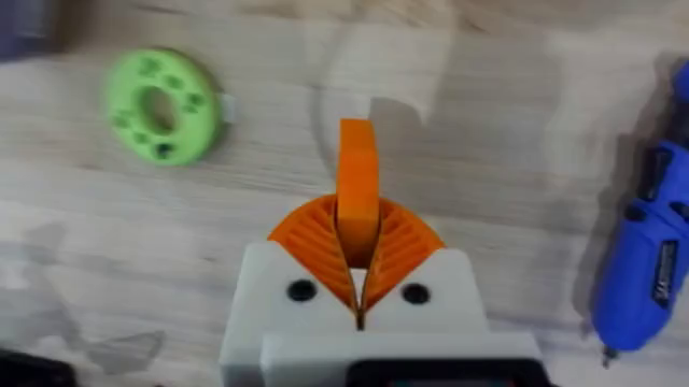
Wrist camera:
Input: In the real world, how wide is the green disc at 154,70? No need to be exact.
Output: roughly 90 mm
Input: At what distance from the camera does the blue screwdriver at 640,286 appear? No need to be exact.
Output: roughly 272 mm
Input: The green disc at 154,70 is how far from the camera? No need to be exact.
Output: roughly 294 mm
